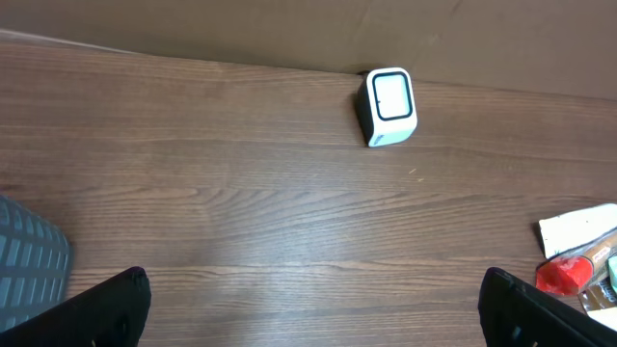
Q: Is the camera more than 600 mm away from the grey bin at (29, 261)?
A: Nope.
Q: In this picture, how far from the camera is point (526, 38)?
A: About 578 mm.
Q: Tell me the distance from the viewpoint to point (128, 188).
A: About 492 mm.
Q: Could you estimate how far point (477, 55) is from the camera?
A: About 620 mm.
Q: Give me the range from the camera to point (27, 74).
A: About 519 mm.
Q: Measure point (526, 38) to the grey bin at (29, 261), straight line.
A: About 823 mm.
